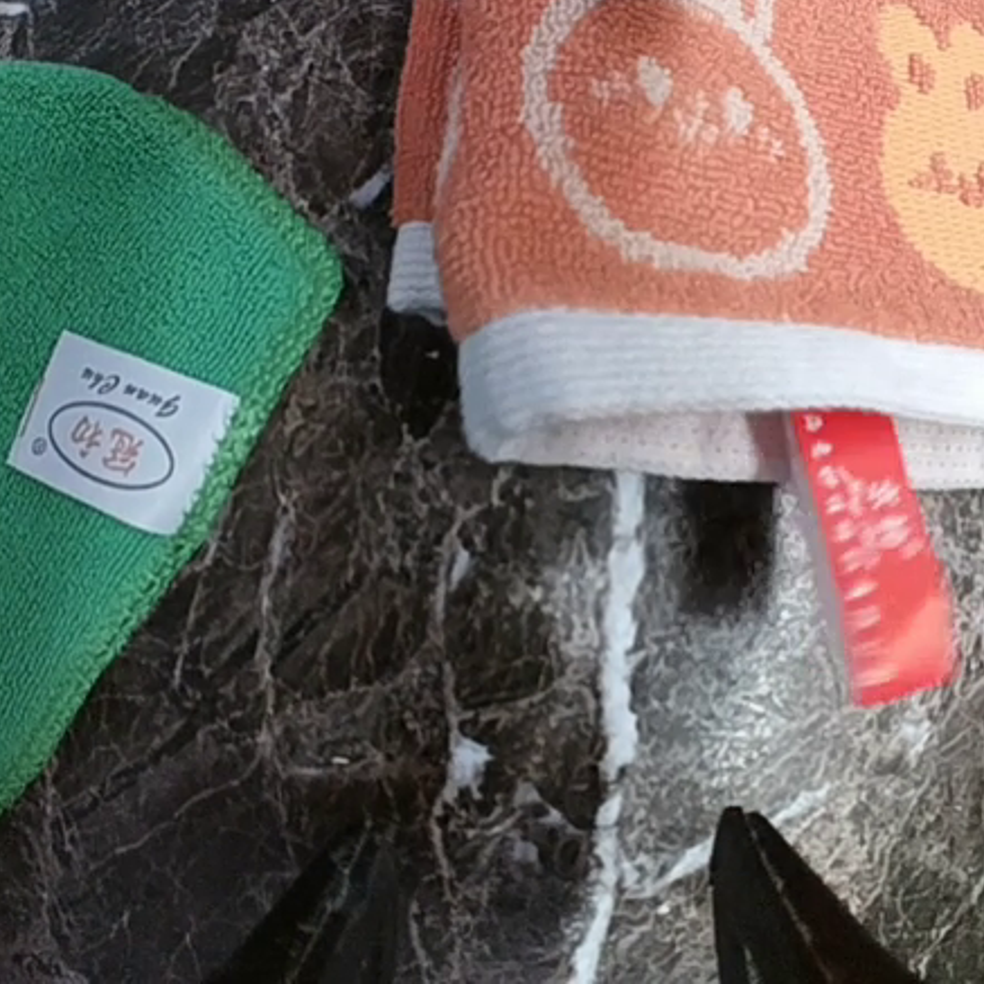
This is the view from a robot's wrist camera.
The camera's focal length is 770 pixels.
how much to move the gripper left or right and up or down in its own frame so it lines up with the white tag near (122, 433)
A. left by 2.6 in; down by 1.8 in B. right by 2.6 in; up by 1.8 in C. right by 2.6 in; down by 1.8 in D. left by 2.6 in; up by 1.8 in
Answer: D
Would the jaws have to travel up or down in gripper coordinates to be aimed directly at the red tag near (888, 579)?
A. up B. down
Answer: A
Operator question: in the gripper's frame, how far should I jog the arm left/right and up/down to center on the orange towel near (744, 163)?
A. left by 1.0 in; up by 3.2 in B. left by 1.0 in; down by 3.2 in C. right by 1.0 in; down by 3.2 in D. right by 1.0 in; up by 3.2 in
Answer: D
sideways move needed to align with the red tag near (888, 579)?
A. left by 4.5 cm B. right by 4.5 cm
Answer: B
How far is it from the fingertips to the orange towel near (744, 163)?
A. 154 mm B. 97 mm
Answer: B
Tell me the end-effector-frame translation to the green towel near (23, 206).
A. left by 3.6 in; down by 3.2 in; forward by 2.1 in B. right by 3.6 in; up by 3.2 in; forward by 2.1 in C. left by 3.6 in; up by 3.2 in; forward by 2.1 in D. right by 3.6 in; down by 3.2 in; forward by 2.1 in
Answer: C
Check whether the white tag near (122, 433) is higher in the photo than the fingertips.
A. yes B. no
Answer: A
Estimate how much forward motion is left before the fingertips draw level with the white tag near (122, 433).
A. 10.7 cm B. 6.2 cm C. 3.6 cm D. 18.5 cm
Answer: C
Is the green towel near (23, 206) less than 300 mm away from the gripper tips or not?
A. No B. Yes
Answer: B
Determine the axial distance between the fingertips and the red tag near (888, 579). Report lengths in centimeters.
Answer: 1.8 cm.
